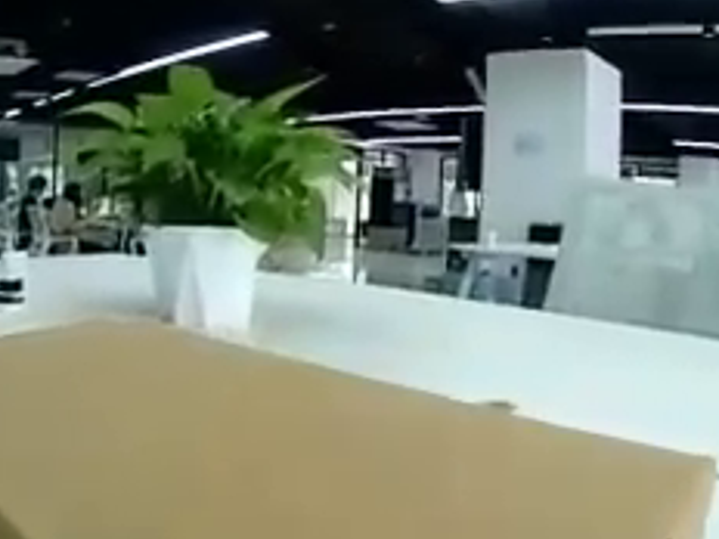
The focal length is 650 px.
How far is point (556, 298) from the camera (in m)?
1.105
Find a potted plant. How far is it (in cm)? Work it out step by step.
Pixel: (212, 168)
Edge pixels: (147, 226), (328, 130)
Size in the image = √((328 - 147)² + (226 - 130)²) = 205 px
Real size ≈ 26.1 cm
Depth = focal length · real size / size in the image = 650 · 26.1 / 205 = 82.8 cm
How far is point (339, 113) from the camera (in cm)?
541.6
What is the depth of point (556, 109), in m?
4.709
